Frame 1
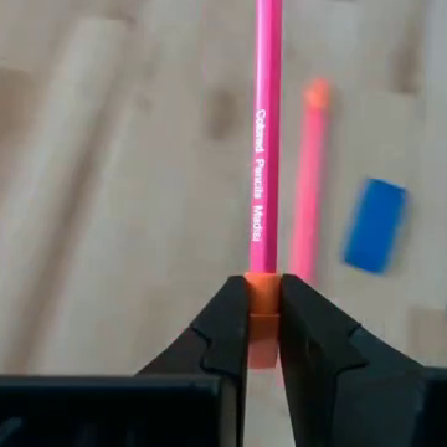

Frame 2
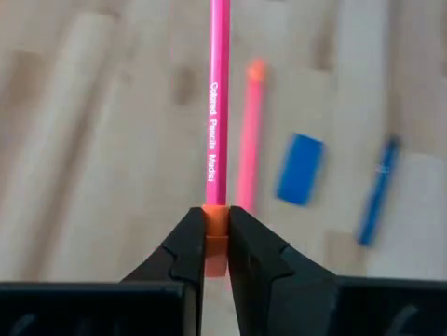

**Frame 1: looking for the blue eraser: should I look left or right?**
right

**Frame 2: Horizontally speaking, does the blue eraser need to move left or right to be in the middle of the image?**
left

